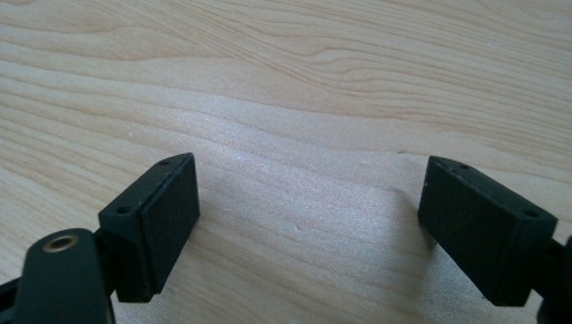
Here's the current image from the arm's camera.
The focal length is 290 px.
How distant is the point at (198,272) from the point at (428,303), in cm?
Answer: 8.1
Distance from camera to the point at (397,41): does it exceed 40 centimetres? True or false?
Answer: False.
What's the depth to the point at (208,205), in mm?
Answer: 115
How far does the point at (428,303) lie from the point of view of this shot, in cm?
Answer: 10.2
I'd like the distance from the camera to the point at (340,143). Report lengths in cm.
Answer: 12.9
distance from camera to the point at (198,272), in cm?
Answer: 10.4
